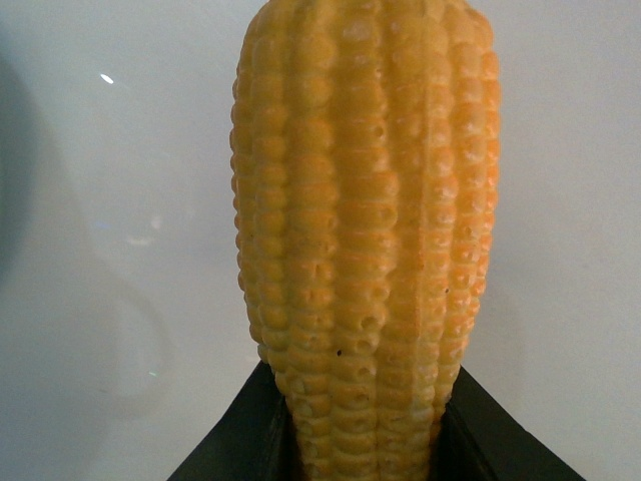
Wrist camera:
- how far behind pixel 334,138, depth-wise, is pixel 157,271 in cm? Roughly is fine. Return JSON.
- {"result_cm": 16}
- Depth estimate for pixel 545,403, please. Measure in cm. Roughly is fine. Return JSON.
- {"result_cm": 19}
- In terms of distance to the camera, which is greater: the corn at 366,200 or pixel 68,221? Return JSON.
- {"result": "pixel 68,221"}
